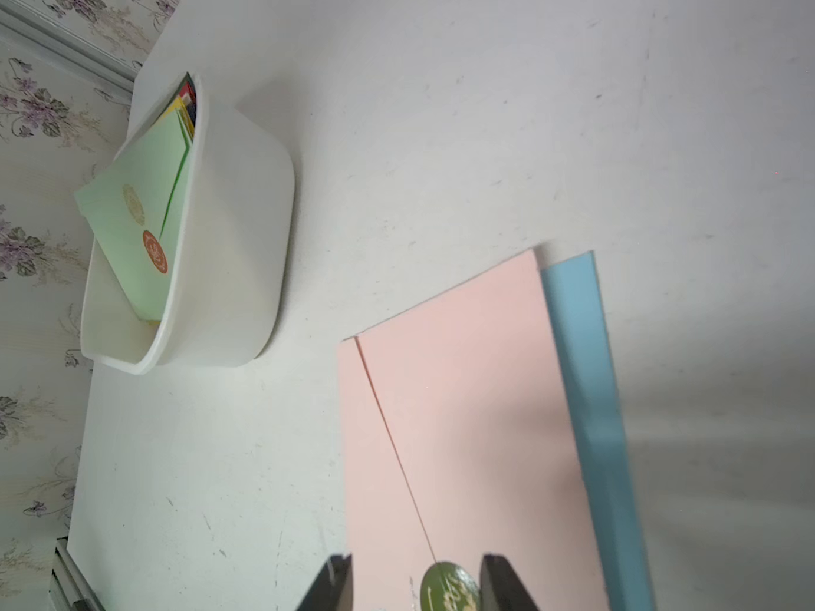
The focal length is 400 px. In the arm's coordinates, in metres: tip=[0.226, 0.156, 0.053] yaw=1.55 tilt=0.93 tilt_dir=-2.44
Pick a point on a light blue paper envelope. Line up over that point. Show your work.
Light blue paper envelope: pixel (585, 392)
Where the gripper would land: (510, 536)
Error right in the image ~ 0.027 m
Error up in the image ~ 0.044 m
Image right, in the arm's axes = (cos(yaw), sin(yaw)) = (cos(1.55), sin(1.55)) = (0.021, 1.000)
Image up, in the arm's axes = (-sin(yaw), cos(yaw)) = (-1.000, 0.021)
Move = error right * image right + error up * image up = 0.027 * (0.021, 1.000) + 0.044 * (-1.000, 0.021) = (-0.043, 0.028) m
New position = tip + move = (0.226, 0.156) + (-0.043, 0.028) = (0.183, 0.184) m
Length of the move = sqrt((-0.043)**2 + 0.028**2) = 0.051 m
Lined up before the move (within 0.02 m)? 0.051 >= 0.02, so no
